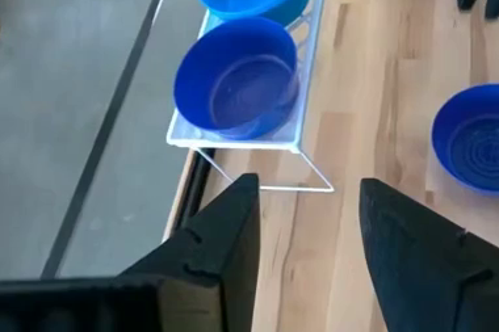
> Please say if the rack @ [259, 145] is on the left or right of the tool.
left
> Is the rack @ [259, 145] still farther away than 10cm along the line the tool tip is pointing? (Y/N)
Y.
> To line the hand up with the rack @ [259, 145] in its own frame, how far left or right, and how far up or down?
2.5cm to the left / 9.2cm down.
